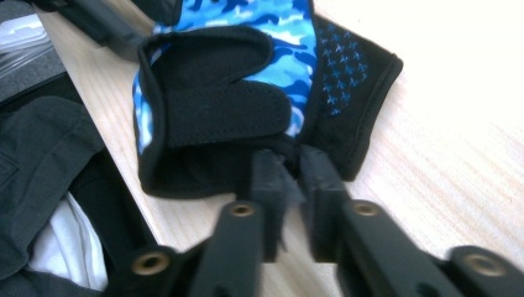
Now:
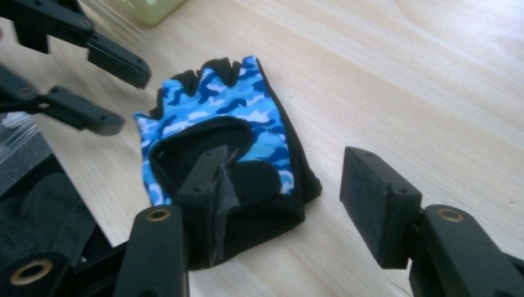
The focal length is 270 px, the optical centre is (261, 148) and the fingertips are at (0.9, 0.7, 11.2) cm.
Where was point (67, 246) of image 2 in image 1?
[52, 176]
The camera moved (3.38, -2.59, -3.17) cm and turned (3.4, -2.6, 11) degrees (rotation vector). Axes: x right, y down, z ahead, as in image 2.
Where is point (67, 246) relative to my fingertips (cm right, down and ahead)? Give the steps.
In image 1: (52, 176)
Lens distortion: small, but the shift is too small to rely on once the turn is undone
Estimated depth ≈ 25.2 cm
Right of the camera ≈ -18.4 cm
Down from the camera ≈ 9.3 cm
From the fingertips = (right, down, depth) - fingertips = (-18.4, 9.3, 25.2) - (0.9, 0.7, 11.2) = (-19.3, 8.6, 14.0) cm
If I closed now, would that point be between the fingertips? no
